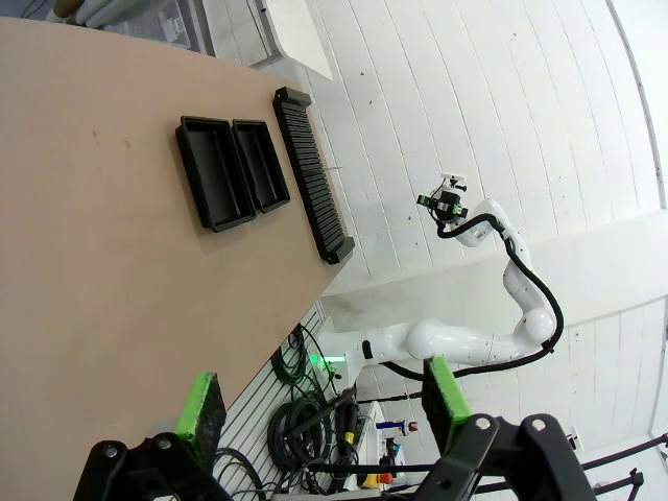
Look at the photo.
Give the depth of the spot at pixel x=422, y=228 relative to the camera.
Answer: Roughly 2128 millimetres.
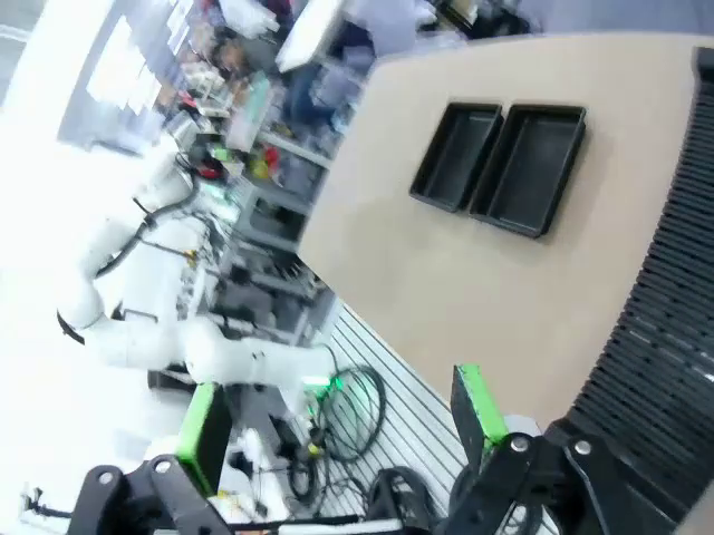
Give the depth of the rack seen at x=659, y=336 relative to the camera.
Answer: Roughly 312 millimetres.
